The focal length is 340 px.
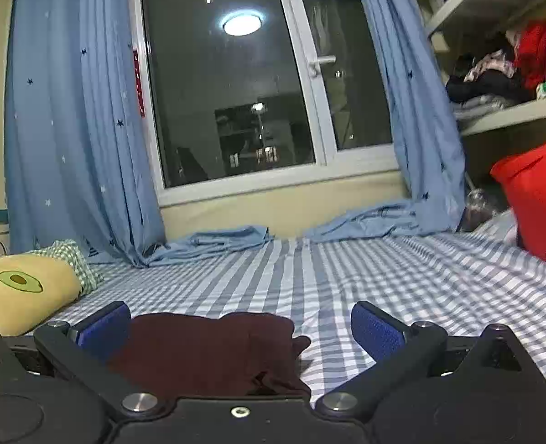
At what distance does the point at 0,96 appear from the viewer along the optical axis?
1465mm

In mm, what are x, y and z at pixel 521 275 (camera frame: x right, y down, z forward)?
(519, 108, 562)

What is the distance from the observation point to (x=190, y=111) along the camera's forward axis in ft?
5.506

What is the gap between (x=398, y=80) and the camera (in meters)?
1.265

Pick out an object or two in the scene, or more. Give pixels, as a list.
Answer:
- garment [210,350]

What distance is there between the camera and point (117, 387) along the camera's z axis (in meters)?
0.058

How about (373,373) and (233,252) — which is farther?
(233,252)

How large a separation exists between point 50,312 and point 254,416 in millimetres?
1017

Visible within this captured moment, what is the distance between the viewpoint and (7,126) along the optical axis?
146.7 centimetres

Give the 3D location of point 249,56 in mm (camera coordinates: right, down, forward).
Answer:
(-107, -861, 1634)

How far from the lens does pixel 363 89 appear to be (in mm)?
1585

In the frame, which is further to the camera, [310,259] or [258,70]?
[258,70]

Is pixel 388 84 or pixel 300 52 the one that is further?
pixel 300 52

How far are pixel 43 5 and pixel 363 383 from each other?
2.337 metres

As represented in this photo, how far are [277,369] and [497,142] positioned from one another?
1.530 metres

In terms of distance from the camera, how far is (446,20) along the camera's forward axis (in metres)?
1.157

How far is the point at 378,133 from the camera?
5.247ft

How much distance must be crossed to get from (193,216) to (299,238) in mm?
513
